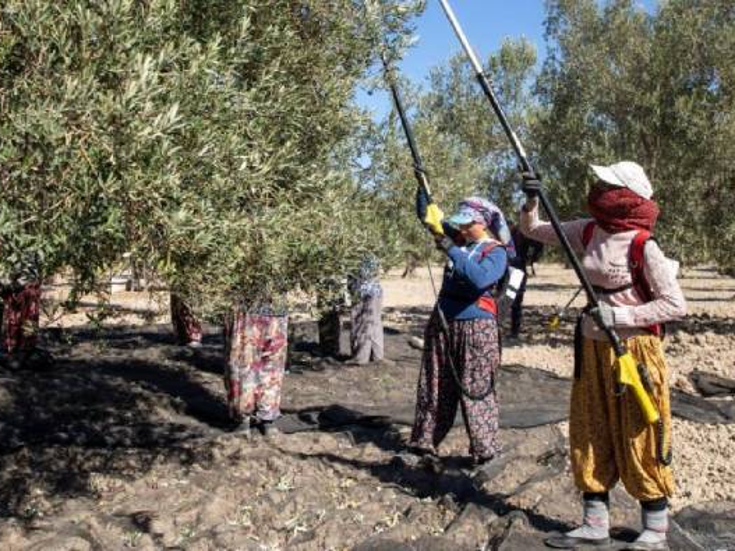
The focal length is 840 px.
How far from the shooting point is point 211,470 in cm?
641

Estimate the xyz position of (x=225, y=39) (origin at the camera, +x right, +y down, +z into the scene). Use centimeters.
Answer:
(-92, -153, 541)

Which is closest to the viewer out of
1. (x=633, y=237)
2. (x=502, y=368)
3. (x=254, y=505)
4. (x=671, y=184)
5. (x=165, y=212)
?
(x=165, y=212)

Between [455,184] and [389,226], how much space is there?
11.0 ft

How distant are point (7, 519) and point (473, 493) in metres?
3.02

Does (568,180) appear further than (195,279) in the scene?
Yes

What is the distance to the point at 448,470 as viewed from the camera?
6.20 metres

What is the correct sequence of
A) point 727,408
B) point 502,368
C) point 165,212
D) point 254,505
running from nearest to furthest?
point 165,212 < point 254,505 < point 727,408 < point 502,368

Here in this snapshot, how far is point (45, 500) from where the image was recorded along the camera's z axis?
18.7ft

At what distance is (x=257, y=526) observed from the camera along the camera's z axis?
213 inches

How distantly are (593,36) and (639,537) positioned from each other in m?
13.7

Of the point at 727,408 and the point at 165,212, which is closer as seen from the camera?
the point at 165,212

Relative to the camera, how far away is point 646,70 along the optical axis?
1508 cm

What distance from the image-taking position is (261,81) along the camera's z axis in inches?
212

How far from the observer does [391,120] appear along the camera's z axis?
9541 mm

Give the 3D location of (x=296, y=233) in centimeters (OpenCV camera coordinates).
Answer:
(-45, -27, 530)

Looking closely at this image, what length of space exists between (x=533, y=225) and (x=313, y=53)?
90.3 inches

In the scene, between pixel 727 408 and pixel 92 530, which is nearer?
pixel 92 530

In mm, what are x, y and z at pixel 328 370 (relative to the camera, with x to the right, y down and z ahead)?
(-498, 1206, 10653)

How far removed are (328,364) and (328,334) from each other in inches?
30.2

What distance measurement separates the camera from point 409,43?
698 centimetres

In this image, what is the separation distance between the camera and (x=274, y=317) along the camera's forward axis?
284 inches

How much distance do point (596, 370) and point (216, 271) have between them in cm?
219
